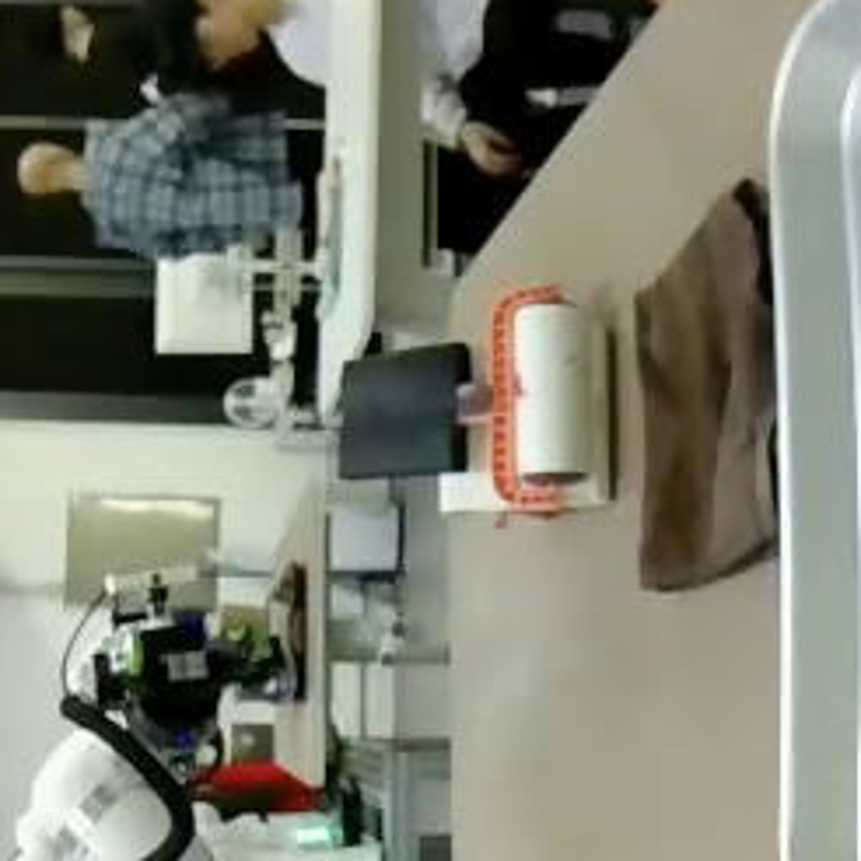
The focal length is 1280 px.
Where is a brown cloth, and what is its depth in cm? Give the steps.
Pixel: (705, 316)
Endpoints: (702, 226), (711, 580)
Span in the image = sqrt((711 - 702)^2 + (580 - 226)^2) = 354 px
Actual span ≈ 17.1 cm
Distance = focal length * actual span / span in the image = 1280 * 17.1 / 354 = 61.8 cm
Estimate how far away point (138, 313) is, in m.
6.158
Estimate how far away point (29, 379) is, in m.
6.076
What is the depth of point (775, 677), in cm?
54.3
